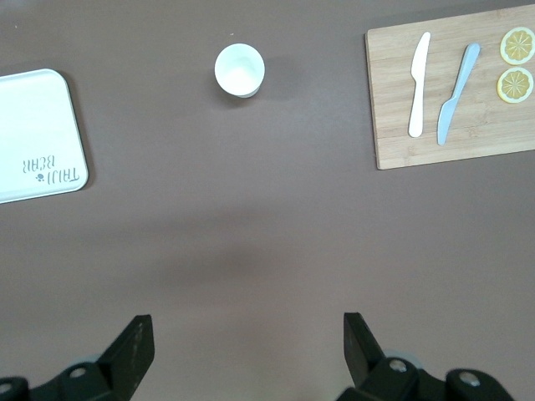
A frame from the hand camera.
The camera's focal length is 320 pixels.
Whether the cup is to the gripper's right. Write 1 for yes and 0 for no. 0
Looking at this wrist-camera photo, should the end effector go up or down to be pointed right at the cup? up
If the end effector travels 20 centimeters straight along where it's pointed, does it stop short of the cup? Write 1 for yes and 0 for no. 1
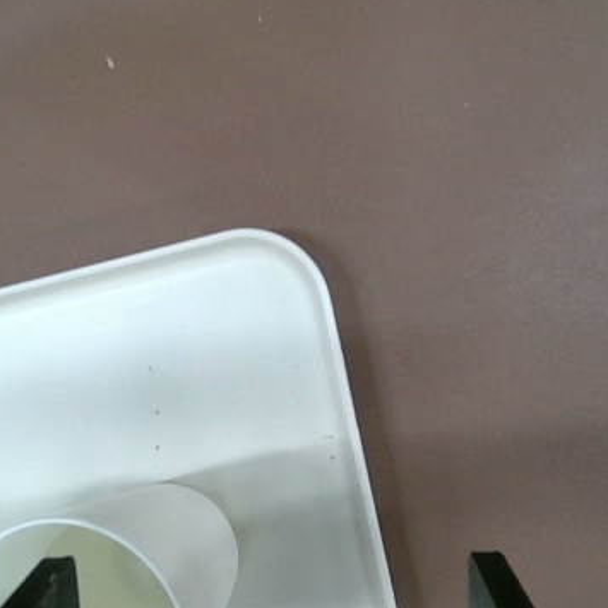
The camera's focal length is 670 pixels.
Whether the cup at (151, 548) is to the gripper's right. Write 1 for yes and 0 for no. 0
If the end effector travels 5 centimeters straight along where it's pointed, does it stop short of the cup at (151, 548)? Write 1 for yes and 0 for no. 0
